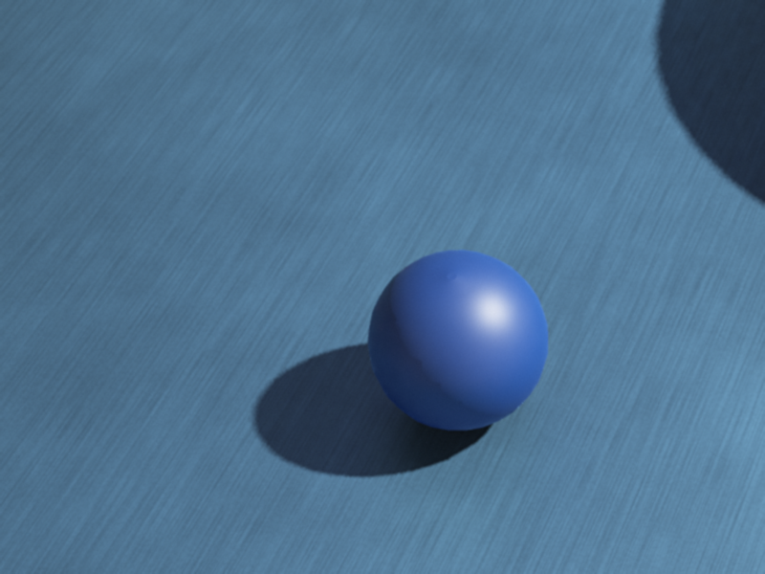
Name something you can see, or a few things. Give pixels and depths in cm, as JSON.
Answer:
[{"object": "ball", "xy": [458, 340], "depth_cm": 39.7}]

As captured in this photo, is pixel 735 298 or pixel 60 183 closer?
pixel 735 298

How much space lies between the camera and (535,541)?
40.1 cm

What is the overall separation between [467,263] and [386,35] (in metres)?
0.14

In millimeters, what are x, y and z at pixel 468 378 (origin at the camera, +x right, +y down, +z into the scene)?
(18, 19, 399)

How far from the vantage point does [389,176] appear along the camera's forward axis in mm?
487

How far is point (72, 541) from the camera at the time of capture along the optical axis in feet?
1.35

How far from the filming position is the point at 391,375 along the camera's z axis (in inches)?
15.97

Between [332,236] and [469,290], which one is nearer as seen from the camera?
[469,290]

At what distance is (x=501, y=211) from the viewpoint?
0.47 m

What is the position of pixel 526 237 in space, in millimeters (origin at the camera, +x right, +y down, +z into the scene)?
(36, -12, 467)

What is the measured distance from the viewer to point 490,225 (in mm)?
471

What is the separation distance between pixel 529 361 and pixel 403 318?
0.094 ft

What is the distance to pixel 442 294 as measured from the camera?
0.40m

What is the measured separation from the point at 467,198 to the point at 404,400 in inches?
3.42

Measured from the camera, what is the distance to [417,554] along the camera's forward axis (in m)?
0.40

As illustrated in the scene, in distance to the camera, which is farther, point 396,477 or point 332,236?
point 332,236

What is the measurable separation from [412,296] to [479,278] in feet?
0.05
